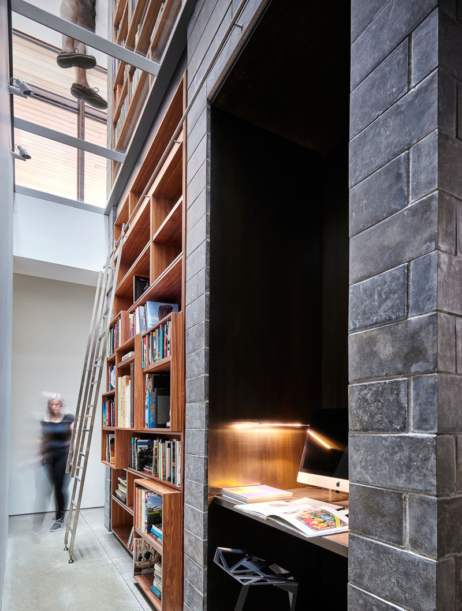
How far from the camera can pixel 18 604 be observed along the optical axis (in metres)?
2.57

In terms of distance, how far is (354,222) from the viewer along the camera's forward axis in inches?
42.5

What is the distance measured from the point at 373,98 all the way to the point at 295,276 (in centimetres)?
119

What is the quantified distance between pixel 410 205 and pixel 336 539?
0.86 metres

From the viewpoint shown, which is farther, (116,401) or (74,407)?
(74,407)

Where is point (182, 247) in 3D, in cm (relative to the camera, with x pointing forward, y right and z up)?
(230, -24, 29)

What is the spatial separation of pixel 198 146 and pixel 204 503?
160cm

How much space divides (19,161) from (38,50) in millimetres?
1338

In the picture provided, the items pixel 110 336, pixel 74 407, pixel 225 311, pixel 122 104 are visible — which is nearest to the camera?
pixel 225 311

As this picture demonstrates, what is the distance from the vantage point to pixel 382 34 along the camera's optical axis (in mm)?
1032

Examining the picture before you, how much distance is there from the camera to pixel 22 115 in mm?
3617

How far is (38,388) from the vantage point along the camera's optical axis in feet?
16.7

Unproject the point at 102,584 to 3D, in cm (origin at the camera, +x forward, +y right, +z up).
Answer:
(283, -80, -174)

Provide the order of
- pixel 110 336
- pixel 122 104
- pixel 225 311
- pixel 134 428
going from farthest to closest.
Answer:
pixel 110 336, pixel 122 104, pixel 134 428, pixel 225 311

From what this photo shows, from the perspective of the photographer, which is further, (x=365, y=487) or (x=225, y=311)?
(x=225, y=311)

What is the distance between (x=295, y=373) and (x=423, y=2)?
1.52m

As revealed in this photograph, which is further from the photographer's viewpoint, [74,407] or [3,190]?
[74,407]

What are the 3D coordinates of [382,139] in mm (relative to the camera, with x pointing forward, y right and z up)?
(1016, 337, 370)

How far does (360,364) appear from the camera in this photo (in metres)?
1.03

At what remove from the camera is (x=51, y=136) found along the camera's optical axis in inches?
151

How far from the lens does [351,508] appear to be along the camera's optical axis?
1009 millimetres

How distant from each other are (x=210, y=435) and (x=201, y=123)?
55.9 inches

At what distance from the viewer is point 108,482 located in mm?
4320
